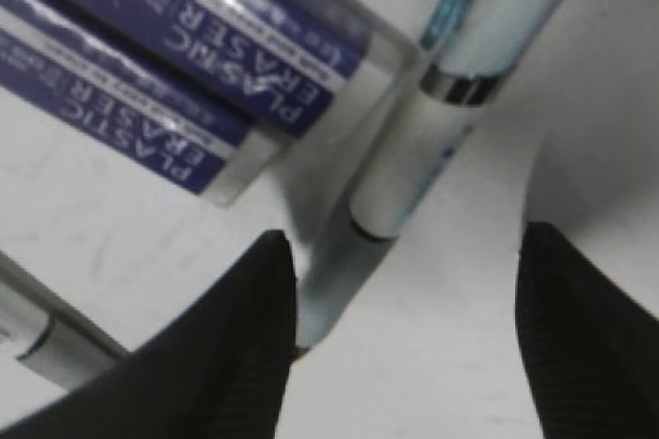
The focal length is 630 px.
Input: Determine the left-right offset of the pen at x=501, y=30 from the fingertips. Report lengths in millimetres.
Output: 14 millimetres right, approximately.
